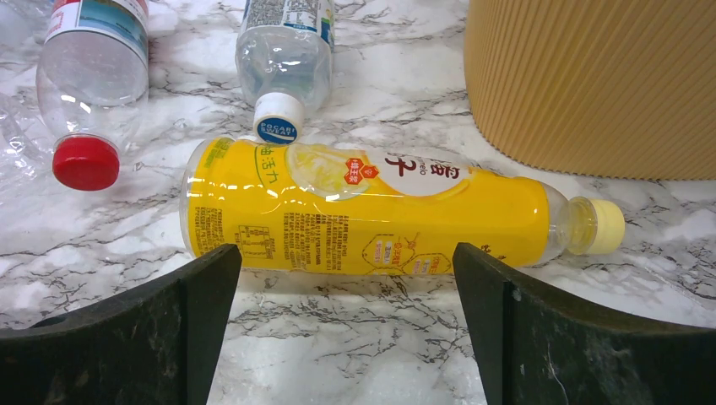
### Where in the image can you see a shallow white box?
No shallow white box in view, so I can't say.

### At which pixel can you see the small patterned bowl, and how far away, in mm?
I can't find the small patterned bowl in this picture.

### is the yellow bottle seen at (371, 211) behind the spot at pixel (157, 138) depth-wise
Nope

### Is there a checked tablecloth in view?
Nope

